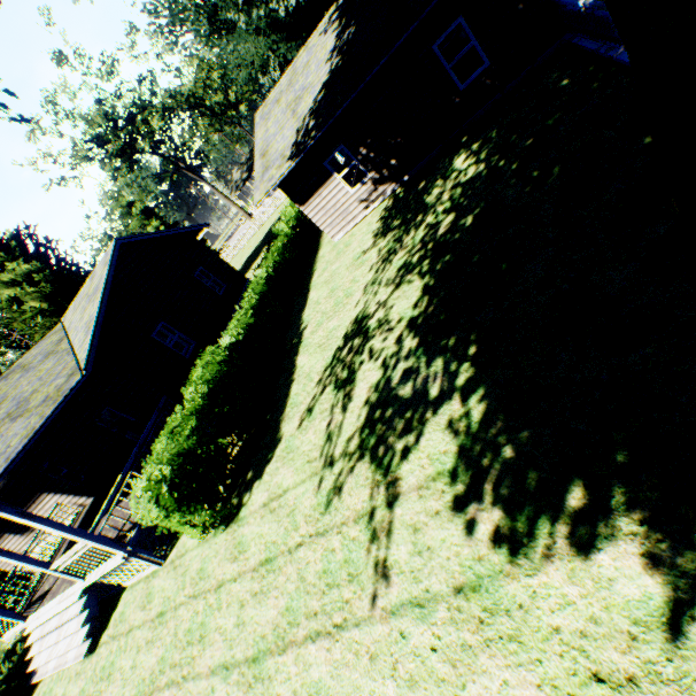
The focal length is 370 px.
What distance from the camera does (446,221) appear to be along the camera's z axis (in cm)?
974

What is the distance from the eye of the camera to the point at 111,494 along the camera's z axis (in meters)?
10.1

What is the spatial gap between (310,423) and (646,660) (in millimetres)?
6712

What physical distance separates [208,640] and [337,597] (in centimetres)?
342

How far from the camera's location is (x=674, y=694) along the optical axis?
2726 mm

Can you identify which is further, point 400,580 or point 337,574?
point 337,574

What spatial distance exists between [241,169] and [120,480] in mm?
52087

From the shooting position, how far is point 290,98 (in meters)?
14.9

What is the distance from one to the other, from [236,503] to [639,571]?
8184 mm

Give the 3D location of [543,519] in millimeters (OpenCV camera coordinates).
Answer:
(2107, 1846, 3996)

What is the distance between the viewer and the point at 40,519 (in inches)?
343

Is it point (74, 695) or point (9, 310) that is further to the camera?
point (9, 310)

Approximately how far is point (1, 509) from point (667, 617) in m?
11.7

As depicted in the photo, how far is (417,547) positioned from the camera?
489 cm

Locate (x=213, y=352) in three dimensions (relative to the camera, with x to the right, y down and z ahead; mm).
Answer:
(-4042, 118, 10995)

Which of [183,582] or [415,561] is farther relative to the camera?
[183,582]

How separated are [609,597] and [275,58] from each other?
56.7m

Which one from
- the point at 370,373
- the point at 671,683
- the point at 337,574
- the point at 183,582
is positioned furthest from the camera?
the point at 183,582

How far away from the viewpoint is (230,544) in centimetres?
825

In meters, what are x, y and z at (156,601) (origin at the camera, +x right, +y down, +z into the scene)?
(-4.76, 6.30, 9.22)

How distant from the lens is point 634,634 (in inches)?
120

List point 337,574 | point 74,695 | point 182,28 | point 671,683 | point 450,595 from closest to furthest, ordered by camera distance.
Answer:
point 671,683, point 450,595, point 337,574, point 74,695, point 182,28

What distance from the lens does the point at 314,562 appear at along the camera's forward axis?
6.09 m
